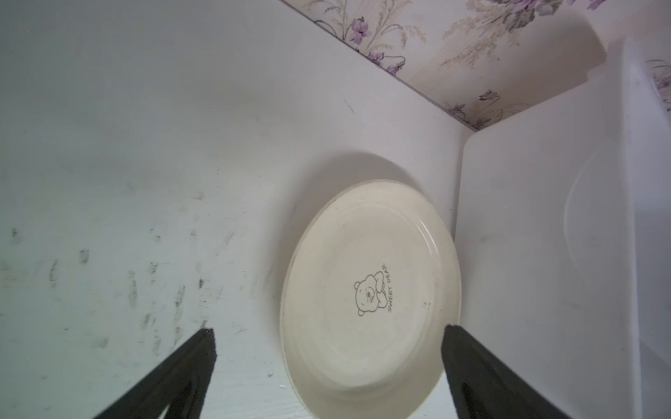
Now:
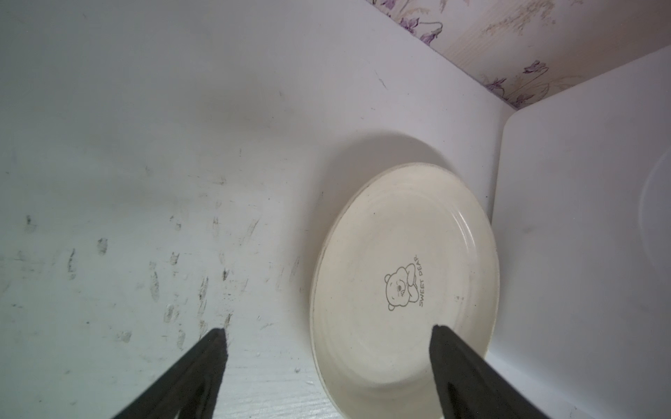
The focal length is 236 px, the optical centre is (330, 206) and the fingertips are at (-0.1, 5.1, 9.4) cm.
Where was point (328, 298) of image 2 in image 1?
[300, 305]
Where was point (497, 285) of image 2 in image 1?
[459, 291]
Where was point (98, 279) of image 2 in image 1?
[78, 287]
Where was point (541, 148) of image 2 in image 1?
[494, 166]
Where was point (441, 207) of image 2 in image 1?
[407, 219]
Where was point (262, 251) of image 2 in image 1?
[237, 261]
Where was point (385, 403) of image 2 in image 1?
[356, 405]
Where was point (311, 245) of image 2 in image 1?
[284, 255]
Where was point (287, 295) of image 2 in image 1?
[260, 302]
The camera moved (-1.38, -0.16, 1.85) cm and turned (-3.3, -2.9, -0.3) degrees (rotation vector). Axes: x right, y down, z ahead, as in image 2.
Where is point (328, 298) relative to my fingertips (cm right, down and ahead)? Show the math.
Match in image 1: (300, 305)
Lens distortion: small
Corrected for the turn = (300, 305) rotated by (3.3, 2.9, 0.3) degrees = (312, 289)
Disparity in x = 312 - 328 = -16 px
Pixels from centre = 312 - 330 = -18 px
Depth = (focal length * move right - pixels from centre * move ahead) / disparity = (236 * (-1.38) - (-18) * 1.85) / (-16) = (-325.68 - (-33.3)) / (-16) = -292.38 / (-16) = 18.3 cm
Right of the camera ≈ -0.2 cm
Down from the camera ≈ 6.7 cm
Offset = (right, down, depth) - fingertips = (-0.2, 6.7, 18.3) - (-0.1, 5.1, 9.4) = (-0.1, 1.6, 8.9) cm
If I closed now, would that point be between the fingertips? no
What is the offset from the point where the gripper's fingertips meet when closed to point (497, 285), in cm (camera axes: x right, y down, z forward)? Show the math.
Match in image 1: (459, 291)
Lens distortion: small
Corrected for the turn = (459, 291) rotated by (3.3, 2.9, 0.3) degrees = (472, 279)
Disparity in x = 472 - 497 = -25 px
Pixels from centre = 472 - 330 = 142 px
Depth = (focal length * move right - pixels from centre * move ahead) / disparity = (236 * (-1.38) - 142 * 1.85) / (-25) = (-325.68 - 262.7) / (-25) = -588.38 / (-25) = 23.5 cm
Right of the camera ≈ 16.6 cm
Down from the camera ≈ 7.4 cm
Offset = (right, down, depth) - fingertips = (16.6, 7.4, 23.5) - (-0.1, 5.1, 9.4) = (16.7, 2.3, 14.1) cm
If I closed now, would that point be between the fingertips? no
